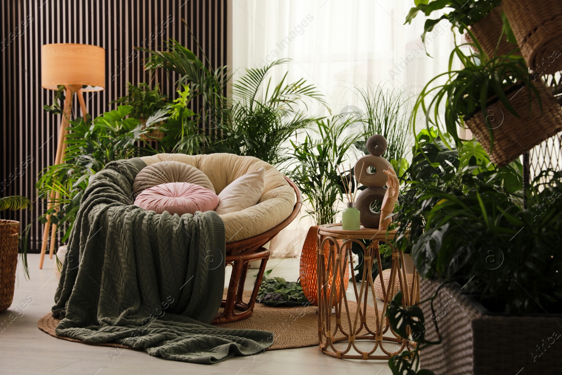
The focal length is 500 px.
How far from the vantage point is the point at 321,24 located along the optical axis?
441 cm

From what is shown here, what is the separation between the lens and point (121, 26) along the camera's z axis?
4.75 m

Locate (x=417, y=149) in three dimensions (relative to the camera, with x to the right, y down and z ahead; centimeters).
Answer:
(55, -15, 200)

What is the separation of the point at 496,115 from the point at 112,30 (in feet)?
14.8

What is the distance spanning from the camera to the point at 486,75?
1003 mm

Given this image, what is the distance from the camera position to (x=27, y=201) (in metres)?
2.79

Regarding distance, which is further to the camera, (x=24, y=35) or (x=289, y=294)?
(x=24, y=35)

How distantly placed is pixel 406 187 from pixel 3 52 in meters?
4.61

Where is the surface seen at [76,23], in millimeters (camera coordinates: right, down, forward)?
(-1982, -1590, 4793)

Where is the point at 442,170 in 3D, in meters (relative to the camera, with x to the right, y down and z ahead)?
(0.64, -0.07, 1.95)

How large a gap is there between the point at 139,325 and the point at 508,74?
1697mm

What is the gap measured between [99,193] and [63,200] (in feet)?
2.70

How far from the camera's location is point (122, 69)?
4.76 m

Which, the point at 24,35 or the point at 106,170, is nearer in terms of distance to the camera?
the point at 106,170

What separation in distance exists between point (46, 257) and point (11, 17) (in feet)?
7.68

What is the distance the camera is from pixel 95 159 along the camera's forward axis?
311cm

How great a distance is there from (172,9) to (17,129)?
1915 mm

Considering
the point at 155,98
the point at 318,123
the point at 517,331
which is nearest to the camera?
the point at 517,331

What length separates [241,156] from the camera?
9.65 feet

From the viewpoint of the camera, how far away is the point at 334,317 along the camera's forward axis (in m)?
2.43

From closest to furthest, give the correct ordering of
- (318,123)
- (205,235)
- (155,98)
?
(205,235)
(318,123)
(155,98)

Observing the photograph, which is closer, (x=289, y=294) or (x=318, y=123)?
(x=289, y=294)

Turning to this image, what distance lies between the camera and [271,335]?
6.80ft
